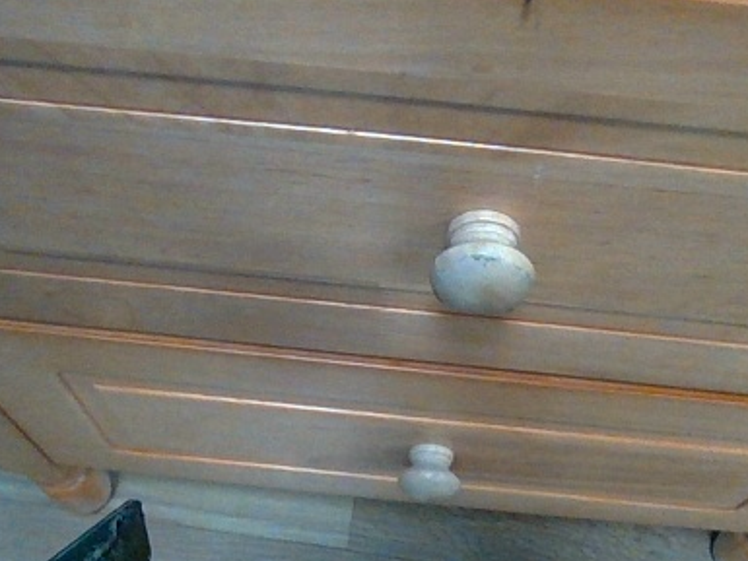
(1) what's the side-to-side gap from the fingers to the drawer seen at (253, 416)
Use mm. No need to be exact.
Solution: left: 64
(2) What's the approach distance from the fingertips to the drawer seen at (253, 416) (mm)? No need to be exact. Leave out the unit.
Solution: 183
